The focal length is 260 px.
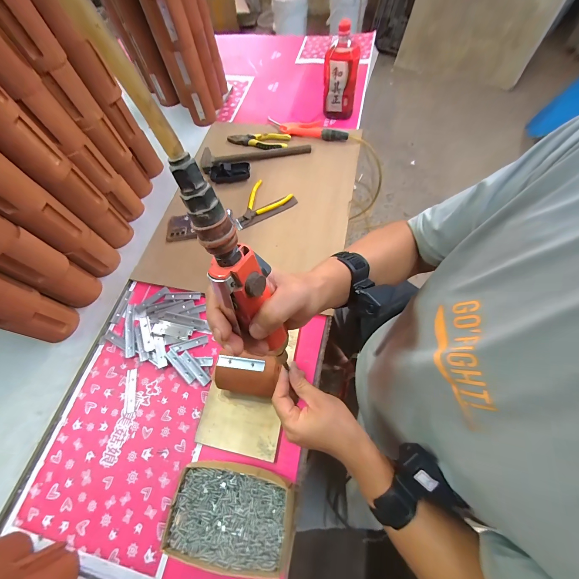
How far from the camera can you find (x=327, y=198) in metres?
0.658

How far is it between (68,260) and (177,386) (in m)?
0.332

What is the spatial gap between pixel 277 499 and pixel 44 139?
69.3 centimetres

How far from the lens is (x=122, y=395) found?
49.4 cm

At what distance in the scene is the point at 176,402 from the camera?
0.484 metres

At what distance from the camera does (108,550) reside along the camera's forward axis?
0.395m

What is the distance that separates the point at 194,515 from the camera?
37.5cm

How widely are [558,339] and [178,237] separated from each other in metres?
0.668

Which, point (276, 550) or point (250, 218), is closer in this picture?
point (276, 550)

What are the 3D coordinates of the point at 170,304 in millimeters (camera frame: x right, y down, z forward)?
(-260, 32, 560)

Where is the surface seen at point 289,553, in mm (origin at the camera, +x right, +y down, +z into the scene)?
(0, 366, 356)

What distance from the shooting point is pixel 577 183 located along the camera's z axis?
212 millimetres

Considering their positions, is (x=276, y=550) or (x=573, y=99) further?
(x=573, y=99)

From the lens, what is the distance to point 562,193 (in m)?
0.219

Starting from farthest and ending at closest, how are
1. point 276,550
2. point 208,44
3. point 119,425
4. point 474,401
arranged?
point 208,44, point 119,425, point 276,550, point 474,401

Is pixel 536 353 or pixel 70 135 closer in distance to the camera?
pixel 536 353

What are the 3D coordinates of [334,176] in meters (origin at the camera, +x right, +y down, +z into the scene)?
(0.120, -0.299, 0.680)

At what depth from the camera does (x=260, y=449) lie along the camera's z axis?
1.423ft

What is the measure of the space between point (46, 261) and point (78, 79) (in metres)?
0.347

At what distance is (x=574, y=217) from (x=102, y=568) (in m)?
0.719

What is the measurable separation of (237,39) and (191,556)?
4.537 feet

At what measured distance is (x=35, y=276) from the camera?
45.6 centimetres

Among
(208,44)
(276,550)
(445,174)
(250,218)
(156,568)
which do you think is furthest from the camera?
(445,174)
